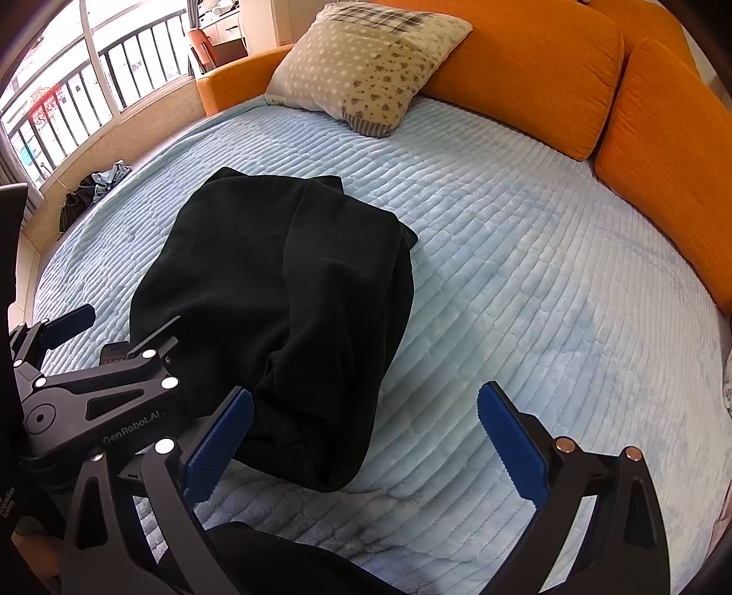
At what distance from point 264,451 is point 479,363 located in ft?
0.620

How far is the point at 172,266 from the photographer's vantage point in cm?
22.9

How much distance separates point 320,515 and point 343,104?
61.0cm

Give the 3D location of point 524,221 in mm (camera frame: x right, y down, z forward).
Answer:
(224, -120, 329)

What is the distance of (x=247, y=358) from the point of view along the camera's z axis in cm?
19.1

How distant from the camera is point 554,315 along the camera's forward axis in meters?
0.255

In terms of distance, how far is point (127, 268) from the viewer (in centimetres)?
31.1

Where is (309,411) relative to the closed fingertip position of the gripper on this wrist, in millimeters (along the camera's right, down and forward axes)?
(-35, 29, 36)

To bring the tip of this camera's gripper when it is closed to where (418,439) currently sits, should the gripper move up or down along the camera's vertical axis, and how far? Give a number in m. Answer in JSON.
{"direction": "down", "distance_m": 0.067}

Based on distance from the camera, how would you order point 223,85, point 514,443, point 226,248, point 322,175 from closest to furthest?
point 514,443
point 226,248
point 322,175
point 223,85

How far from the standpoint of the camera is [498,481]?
17.6 centimetres

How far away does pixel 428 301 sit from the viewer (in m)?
0.265

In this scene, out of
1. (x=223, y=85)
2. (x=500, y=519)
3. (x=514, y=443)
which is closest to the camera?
(x=514, y=443)

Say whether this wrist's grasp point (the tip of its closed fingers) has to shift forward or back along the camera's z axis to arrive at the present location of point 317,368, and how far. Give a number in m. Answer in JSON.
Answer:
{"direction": "forward", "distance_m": 0.045}

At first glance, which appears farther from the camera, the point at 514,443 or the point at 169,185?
the point at 169,185

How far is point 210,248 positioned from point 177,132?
2.720m

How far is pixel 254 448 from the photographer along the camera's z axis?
158 mm

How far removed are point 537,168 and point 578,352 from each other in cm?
36.4

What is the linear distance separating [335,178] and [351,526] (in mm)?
401

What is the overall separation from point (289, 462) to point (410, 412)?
0.342 feet

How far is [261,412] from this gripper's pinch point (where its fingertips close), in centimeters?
8.2

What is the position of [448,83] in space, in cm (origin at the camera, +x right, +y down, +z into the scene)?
(19.5, -50.8, 46.0)

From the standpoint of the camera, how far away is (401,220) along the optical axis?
323 mm

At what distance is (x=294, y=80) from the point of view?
1.600 feet

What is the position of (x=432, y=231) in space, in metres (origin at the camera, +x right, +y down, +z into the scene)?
(0.082, -0.090, 0.315)

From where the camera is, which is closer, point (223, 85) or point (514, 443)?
point (514, 443)
